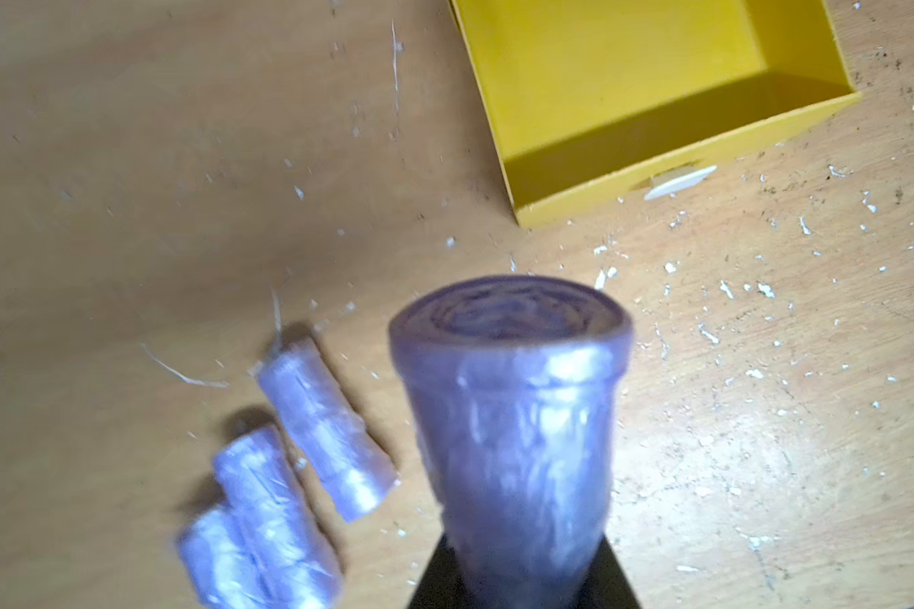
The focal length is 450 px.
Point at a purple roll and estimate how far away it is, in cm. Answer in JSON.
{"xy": [357, 475], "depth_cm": 26.3}
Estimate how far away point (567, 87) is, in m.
0.29
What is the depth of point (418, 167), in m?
0.29
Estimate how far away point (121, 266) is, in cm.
30.0
